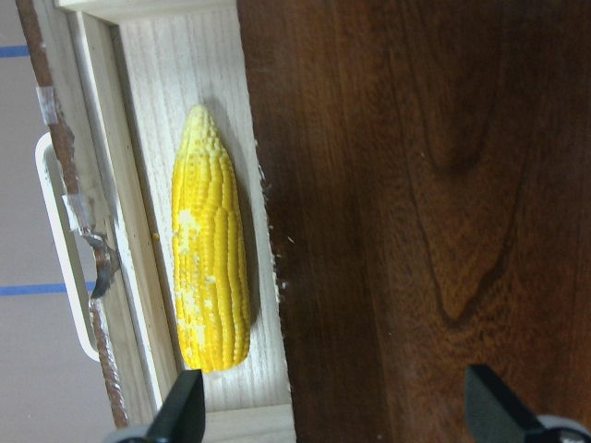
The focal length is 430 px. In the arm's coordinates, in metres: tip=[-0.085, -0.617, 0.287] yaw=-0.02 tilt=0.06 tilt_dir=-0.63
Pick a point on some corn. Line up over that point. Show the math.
Corn: at (208, 242)
Where the gripper would land: (314, 304)
Error right in the picture ≈ -0.066 m
Error up in the picture ≈ 0.030 m
Picture right, in the arm's axes = (cos(yaw), sin(yaw)) = (cos(-0.02), sin(-0.02)) = (1.000, -0.020)
Picture up, in the arm's axes = (-sin(yaw), cos(yaw)) = (0.020, 1.000)
Move = error right * picture right + error up * picture up = -0.066 * (1.000, -0.020) + 0.030 * (0.020, 1.000) = (-0.065, 0.031) m
New position = tip + move = (-0.085, -0.617) + (-0.065, 0.031) = (-0.150, -0.586) m
Length of the move = sqrt((-0.065)^2 + 0.031^2) = 0.072 m
Lined up before the move (within 0.02 m)? 0.072 >= 0.02, so no
